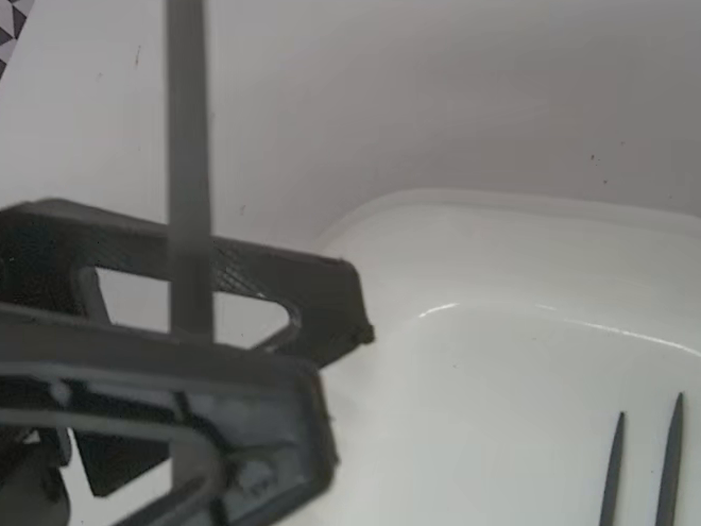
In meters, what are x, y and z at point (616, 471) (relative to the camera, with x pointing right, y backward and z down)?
(0.081, -0.264, 0.064)

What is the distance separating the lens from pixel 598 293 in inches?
10.55

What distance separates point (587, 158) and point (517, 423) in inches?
3.97

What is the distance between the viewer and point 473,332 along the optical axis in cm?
30.2

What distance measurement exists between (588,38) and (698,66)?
4.2 cm

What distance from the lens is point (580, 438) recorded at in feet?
0.897

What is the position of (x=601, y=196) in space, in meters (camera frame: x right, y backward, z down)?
(0.087, -0.305, -0.023)

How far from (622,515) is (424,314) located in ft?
0.310

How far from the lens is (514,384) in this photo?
288 mm

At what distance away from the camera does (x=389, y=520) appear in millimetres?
287

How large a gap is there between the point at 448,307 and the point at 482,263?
33 mm

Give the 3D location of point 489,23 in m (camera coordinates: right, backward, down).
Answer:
(0.057, -0.359, -0.101)

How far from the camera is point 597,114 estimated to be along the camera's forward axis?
31.9 cm

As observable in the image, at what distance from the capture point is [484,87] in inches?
13.63

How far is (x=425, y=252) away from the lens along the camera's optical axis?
28.9cm

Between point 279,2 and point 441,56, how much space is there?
11.9 centimetres

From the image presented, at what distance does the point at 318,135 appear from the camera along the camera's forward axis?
0.377 metres

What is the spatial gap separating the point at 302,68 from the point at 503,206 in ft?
0.614
